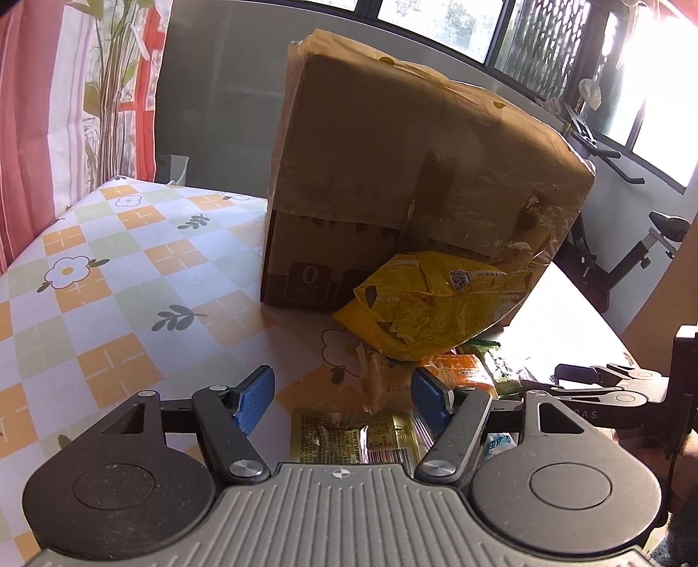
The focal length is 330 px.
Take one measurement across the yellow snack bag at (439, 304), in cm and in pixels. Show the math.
Actual size ≈ 7.6 cm
Opposite edges: (398, 253), (467, 339)
Size in pixels = √((467 − 398)² + (339 − 253)²) = 110 px
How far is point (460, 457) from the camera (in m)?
0.064
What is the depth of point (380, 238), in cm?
25.8
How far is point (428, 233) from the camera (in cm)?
25.6
